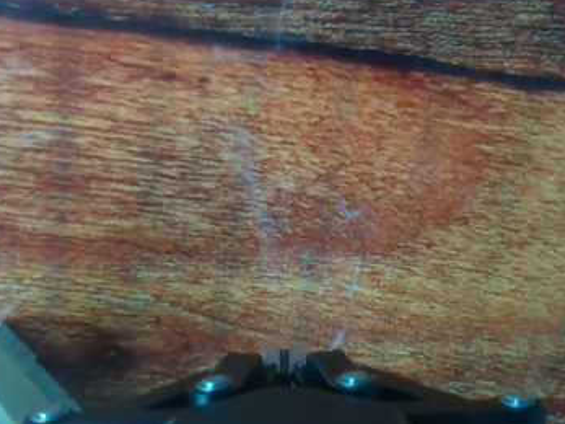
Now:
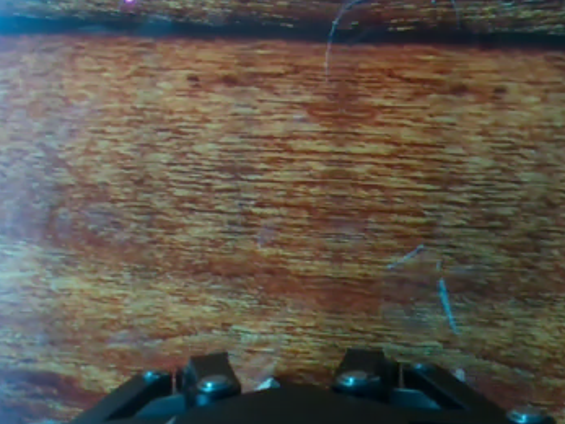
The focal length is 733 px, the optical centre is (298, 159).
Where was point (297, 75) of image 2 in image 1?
[23, 51]
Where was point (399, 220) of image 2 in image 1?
[117, 188]
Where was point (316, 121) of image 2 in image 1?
[42, 94]
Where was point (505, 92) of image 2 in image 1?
[208, 82]
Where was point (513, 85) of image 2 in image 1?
[214, 77]
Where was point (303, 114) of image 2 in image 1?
[30, 87]
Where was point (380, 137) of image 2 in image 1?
[100, 113]
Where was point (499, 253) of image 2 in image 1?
[203, 221]
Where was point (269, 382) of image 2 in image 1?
[0, 326]
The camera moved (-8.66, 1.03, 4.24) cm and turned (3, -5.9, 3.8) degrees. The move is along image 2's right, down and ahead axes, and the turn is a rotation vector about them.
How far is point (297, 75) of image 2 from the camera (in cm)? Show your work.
Match in image 1: (23, 51)
Lens distortion: small
Corrected for the turn = (23, 51) rotated by (-3, 5.9, -3.8) degrees = (102, 108)
Shift in x = 102 - 297 = -195 px
Pixels from centre = 102 - 298 = -196 px
Depth = (focal length * move right - pixels from centre * move ahead) / shift = (733 * (-8.66) - (-196) * 4.24) / (-195) = (-6347.78 - (-831.04)) / (-195) = -5516.74 / (-195) = 28.3 cm
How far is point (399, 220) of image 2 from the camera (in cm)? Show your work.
Match in image 1: (117, 188)
Lens distortion: small
Corrected for the turn = (117, 188) rotated by (-3, 5.9, -3.8) degrees = (198, 235)
Shift in x = 198 - 399 = -201 px
Pixels from centre = 198 - 298 = -100 px
Depth = (focal length * move right - pixels from centre * move ahead) / shift = (733 * (-8.66) - (-100) * 4.24) / (-201) = (-6347.78 - (-424)) / (-201) = -5923.78 / (-201) = 29.5 cm
